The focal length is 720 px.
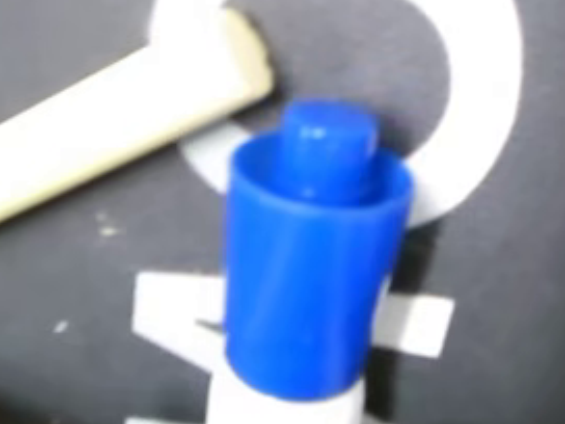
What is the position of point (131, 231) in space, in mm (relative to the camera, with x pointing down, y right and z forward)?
(2, -18, 90)

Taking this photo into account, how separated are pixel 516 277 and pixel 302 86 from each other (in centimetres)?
3.1

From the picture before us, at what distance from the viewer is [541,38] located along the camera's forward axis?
0.066m

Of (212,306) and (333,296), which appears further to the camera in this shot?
(212,306)

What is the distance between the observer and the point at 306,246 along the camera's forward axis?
0.209 ft

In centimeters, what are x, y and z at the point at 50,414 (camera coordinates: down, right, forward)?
(2.8, -3.2, 10.8)

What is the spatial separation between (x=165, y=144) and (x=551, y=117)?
4.3 centimetres

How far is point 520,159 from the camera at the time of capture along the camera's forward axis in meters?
0.072

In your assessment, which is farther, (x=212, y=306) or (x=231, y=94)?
(x=212, y=306)

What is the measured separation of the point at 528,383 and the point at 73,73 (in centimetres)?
6.3

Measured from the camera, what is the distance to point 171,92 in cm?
7.2

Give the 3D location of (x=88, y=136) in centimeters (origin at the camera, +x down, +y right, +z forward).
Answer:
(-0.8, -2.0, 7.6)

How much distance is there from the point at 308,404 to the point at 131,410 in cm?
3.8

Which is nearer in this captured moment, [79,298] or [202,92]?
[202,92]

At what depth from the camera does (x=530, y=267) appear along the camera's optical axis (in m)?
0.077

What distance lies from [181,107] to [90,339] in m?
0.042

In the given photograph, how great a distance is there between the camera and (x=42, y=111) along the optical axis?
79 millimetres

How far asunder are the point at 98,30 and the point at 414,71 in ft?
0.115

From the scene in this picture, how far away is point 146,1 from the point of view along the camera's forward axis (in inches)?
3.03

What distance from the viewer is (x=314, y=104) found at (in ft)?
0.226

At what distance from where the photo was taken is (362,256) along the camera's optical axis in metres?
0.065
